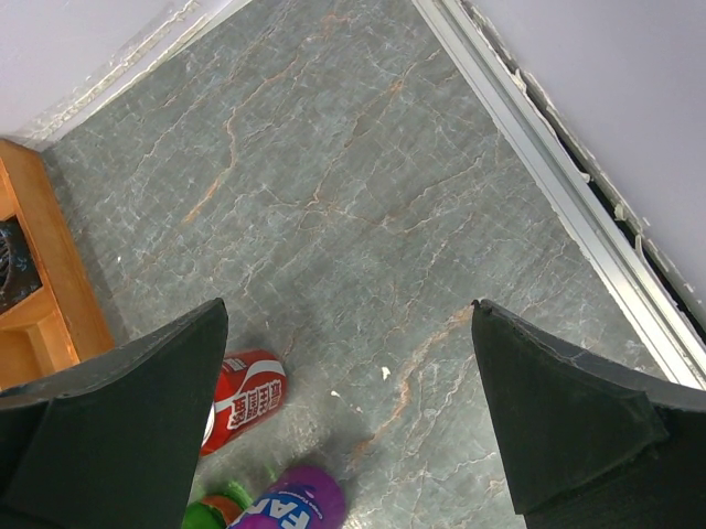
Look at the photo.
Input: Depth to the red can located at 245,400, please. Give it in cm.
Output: Approximately 29.3 cm
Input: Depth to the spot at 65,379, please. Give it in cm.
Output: Approximately 8.3 cm
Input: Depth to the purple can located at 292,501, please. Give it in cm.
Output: Approximately 29.1 cm
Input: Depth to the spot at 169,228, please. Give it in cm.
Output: Approximately 42.0 cm
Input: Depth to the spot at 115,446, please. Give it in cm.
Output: Approximately 8.0 cm
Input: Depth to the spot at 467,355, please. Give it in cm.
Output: Approximately 34.4 cm
